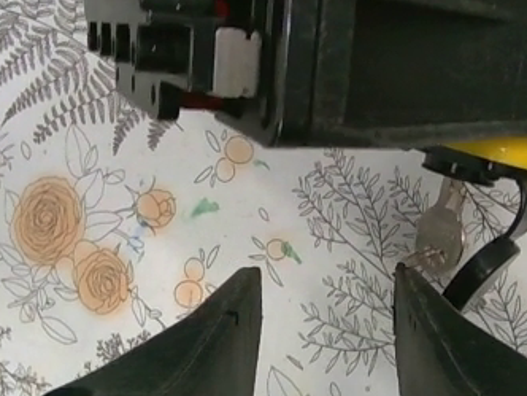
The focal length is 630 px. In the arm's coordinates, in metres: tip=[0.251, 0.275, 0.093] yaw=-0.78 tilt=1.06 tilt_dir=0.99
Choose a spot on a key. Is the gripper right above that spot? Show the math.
Key: at (438, 229)
Going straight down, the gripper lands at: (401, 287)
Gap right in the image ≈ 0.014 m
Gap up in the image ≈ 0.020 m
Image right, in the arm's axes = (cos(yaw), sin(yaw)) = (cos(-0.78), sin(-0.78)) = (0.711, -0.703)
Image up, in the arm's axes = (-sin(yaw), cos(yaw)) = (0.703, 0.711)
Move = gap right × image right + gap up × image up = 0.014 × (0.711, -0.703) + 0.020 × (0.703, 0.711) = (0.024, 0.004) m
New position = tip + move = (0.251, 0.275) + (0.024, 0.004) = (0.275, 0.279) m
Length of the move = √(0.024² + 0.004²) = 0.024 m
Lined up (within 0.02 m)? 0.024 ≥ 0.02, so no
